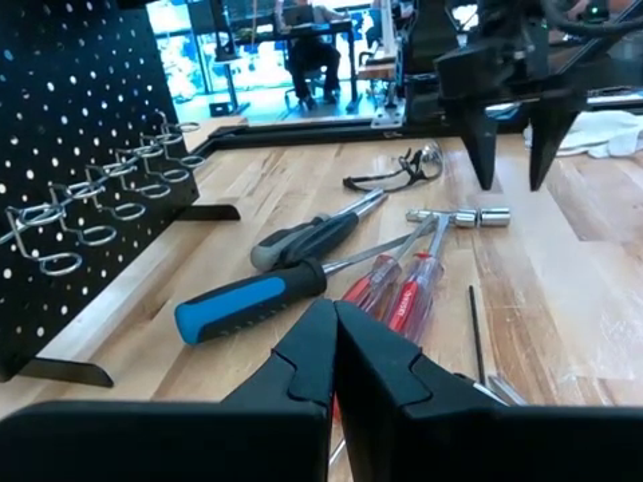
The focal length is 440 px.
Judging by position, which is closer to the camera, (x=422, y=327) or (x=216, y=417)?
(x=216, y=417)

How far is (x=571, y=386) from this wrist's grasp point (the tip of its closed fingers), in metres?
0.233

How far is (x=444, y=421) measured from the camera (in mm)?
46

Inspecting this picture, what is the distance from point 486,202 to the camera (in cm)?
49.1

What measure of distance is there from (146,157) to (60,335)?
18.7 cm

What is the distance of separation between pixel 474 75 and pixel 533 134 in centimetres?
7.9

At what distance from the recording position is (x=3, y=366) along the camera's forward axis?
0.291m

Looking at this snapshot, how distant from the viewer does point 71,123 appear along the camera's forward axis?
335 mm

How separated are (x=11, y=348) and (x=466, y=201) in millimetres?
453

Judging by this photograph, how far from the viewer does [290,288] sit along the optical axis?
351 millimetres

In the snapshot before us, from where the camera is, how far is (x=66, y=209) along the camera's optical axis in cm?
32.7

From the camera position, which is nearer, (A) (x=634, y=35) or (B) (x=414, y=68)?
(A) (x=634, y=35)

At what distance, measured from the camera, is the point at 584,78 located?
32.8cm

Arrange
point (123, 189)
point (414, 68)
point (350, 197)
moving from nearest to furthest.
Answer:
point (123, 189), point (350, 197), point (414, 68)

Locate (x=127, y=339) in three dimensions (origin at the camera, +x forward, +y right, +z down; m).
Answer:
(0.363, -0.168, 0.085)

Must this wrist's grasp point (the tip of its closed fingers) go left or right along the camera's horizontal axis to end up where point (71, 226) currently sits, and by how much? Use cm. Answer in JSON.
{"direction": "left", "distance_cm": 20.2}

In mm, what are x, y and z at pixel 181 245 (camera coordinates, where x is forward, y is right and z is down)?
(493, -163, 5)

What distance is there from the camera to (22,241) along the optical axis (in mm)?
290

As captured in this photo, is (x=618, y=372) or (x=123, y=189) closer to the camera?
(x=618, y=372)

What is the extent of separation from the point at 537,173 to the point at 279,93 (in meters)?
3.745

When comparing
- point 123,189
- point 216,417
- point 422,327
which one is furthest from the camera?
point 123,189

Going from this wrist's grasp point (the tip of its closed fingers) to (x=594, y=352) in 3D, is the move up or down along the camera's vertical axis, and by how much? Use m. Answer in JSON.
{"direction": "down", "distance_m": 0.053}

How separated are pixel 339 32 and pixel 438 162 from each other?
342.6 cm

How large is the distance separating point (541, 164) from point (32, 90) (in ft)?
1.348

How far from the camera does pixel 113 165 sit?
1.241 ft

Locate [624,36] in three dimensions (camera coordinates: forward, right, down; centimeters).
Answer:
(31.4, 21.0, -14.2)

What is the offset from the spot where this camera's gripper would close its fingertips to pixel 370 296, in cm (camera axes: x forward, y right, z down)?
(23.3, 3.5, 2.3)
